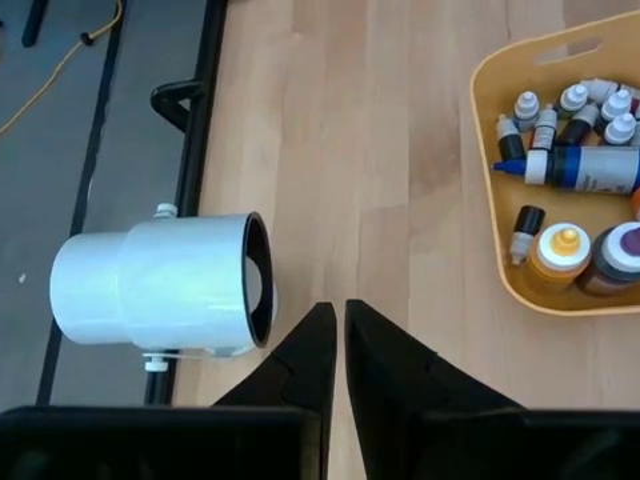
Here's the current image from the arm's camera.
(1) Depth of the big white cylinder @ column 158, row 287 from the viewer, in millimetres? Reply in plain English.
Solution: Along the camera's viewing axis, the big white cylinder @ column 158, row 287 is 300 millimetres out.
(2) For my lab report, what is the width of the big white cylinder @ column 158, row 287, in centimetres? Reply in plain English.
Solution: The big white cylinder @ column 158, row 287 is approximately 9.9 centimetres in width.
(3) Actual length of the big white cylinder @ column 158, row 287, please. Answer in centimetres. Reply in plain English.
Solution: In real life, the big white cylinder @ column 158, row 287 is about 17.0 centimetres long.
